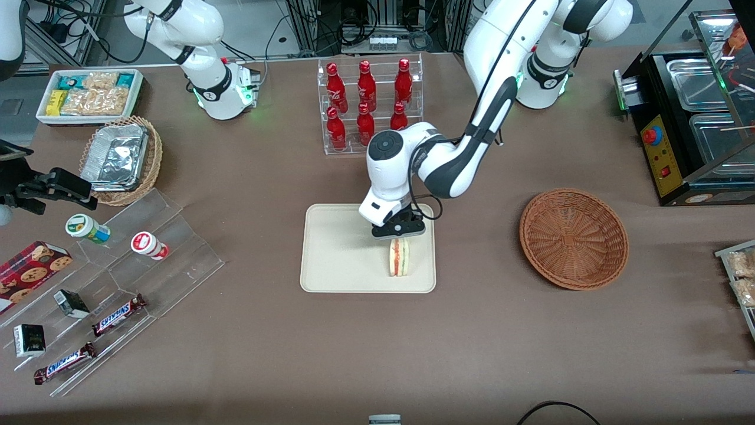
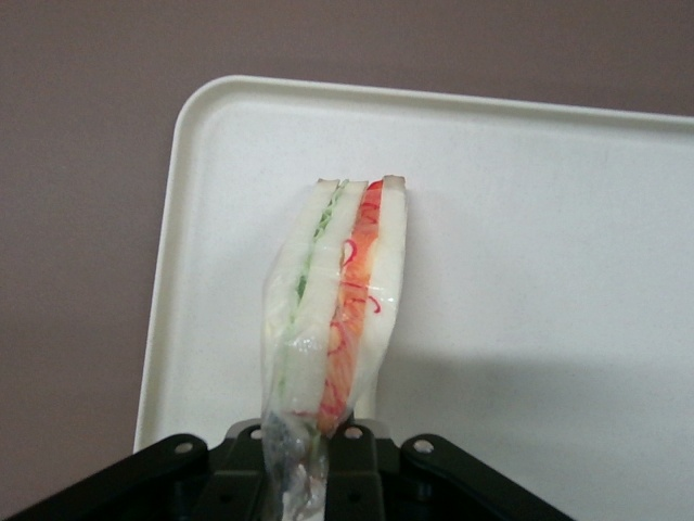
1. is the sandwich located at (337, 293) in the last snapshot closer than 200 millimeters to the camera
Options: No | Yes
Yes
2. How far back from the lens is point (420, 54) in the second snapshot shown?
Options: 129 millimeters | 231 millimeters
231 millimeters
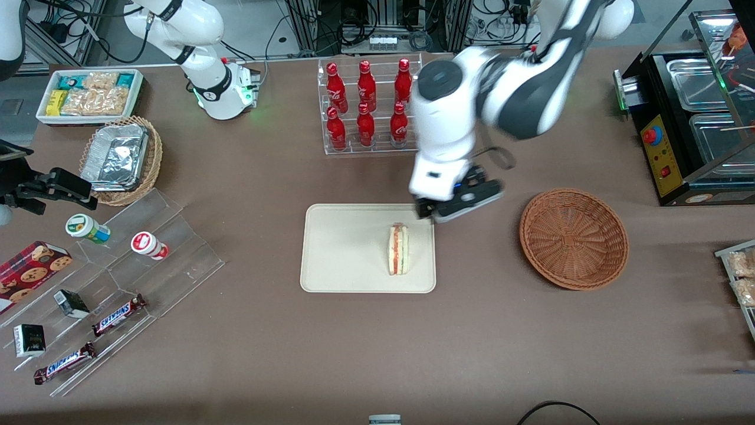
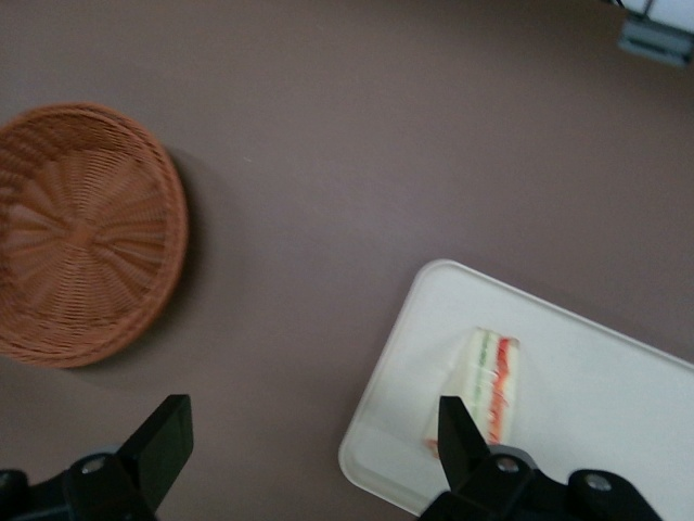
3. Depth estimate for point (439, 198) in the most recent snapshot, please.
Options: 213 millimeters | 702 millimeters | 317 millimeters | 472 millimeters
472 millimeters
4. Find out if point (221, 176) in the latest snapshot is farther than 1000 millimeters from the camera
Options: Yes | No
No
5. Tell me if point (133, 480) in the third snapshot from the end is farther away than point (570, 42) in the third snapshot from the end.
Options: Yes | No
No
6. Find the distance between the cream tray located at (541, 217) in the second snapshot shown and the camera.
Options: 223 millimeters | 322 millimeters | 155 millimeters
223 millimeters
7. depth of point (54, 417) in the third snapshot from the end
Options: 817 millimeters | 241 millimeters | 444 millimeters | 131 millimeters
241 millimeters
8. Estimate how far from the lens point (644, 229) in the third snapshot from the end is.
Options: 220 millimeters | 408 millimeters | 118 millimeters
220 millimeters
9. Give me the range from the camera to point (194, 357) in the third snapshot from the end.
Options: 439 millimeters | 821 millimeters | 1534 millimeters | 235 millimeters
235 millimeters
